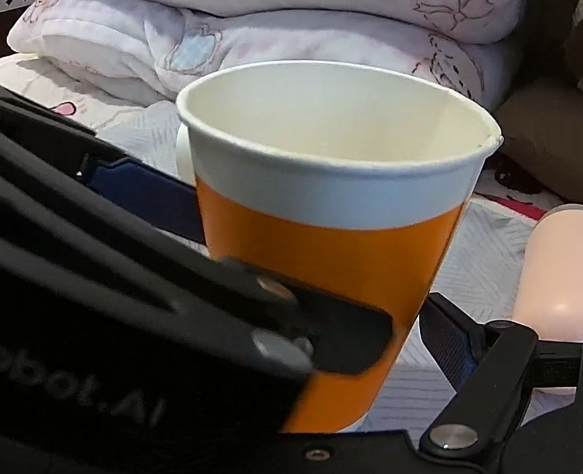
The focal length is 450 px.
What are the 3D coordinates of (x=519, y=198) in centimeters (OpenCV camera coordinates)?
(22.7, -3.6, 42.1)

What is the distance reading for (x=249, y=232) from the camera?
0.100 metres

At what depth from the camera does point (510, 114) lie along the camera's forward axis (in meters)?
0.403

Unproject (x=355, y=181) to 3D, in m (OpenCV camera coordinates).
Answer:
(0.012, -0.010, 0.084)

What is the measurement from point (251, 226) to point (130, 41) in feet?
1.497

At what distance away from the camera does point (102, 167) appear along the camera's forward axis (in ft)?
0.482

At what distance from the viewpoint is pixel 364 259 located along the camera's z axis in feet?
0.326

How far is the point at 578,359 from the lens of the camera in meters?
0.081

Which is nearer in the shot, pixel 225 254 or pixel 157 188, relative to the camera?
pixel 225 254

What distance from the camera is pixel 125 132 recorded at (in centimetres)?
41.5

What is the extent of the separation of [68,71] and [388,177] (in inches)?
23.91

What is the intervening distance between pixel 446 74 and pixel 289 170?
323 millimetres

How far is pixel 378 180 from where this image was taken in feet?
0.275

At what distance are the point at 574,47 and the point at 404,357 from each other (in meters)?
0.346

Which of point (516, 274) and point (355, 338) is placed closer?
point (355, 338)

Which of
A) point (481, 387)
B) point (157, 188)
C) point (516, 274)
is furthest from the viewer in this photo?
point (516, 274)

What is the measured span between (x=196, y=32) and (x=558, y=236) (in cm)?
39.7

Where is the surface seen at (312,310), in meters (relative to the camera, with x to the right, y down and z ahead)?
(0.004, 0.014, 0.089)

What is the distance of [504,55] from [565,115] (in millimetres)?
129

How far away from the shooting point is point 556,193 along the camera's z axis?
16.37 inches

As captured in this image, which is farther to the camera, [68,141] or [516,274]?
[516,274]

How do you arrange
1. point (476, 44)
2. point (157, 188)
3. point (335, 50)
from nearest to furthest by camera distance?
point (157, 188), point (335, 50), point (476, 44)

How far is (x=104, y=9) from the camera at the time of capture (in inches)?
18.40
